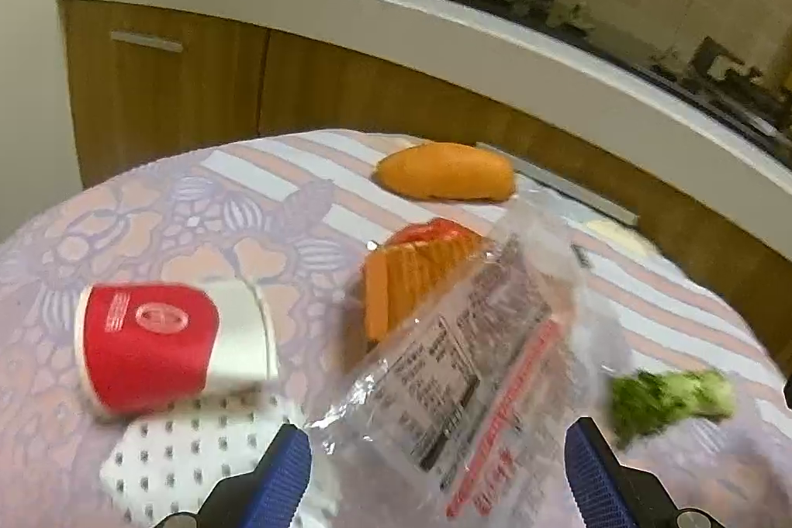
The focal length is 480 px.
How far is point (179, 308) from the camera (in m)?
0.16
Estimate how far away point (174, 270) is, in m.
0.22
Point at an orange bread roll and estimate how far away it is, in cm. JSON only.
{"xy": [428, 169], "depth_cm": 29.5}
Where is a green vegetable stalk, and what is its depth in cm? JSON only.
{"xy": [648, 404], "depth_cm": 21.5}
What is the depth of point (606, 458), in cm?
9.7
